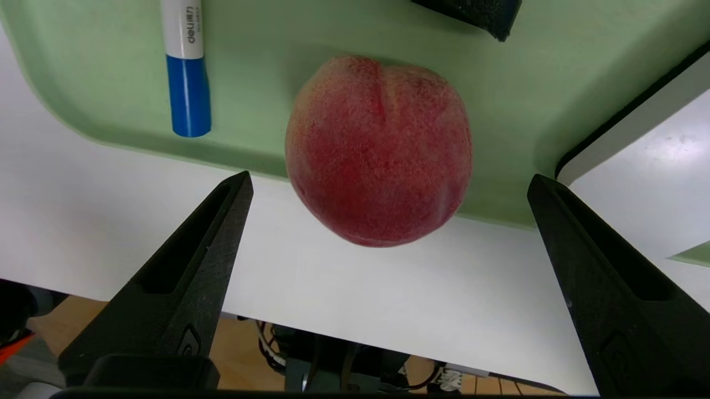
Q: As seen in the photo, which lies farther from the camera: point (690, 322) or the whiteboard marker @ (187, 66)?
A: Between point (690, 322) and the whiteboard marker @ (187, 66), the object deeper in the scene is the whiteboard marker @ (187, 66).
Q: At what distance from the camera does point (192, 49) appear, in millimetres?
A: From the lens, point (192, 49) is about 153 mm away.
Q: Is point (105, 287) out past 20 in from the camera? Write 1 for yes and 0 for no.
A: 0
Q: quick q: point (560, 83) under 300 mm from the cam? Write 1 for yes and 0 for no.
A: 1
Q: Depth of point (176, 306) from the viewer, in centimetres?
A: The z-distance from the camera to point (176, 306) is 6.9 cm.
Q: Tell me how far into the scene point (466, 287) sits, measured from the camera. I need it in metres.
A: The range from the camera to point (466, 287) is 0.223 m.
